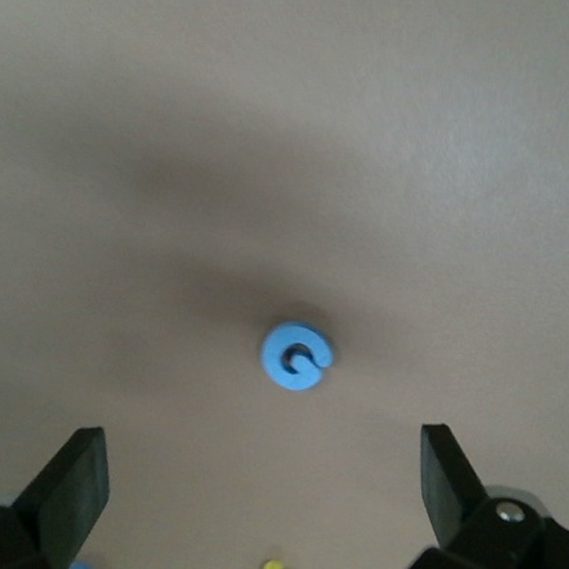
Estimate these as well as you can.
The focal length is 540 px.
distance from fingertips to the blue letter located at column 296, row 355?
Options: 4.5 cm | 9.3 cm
9.3 cm
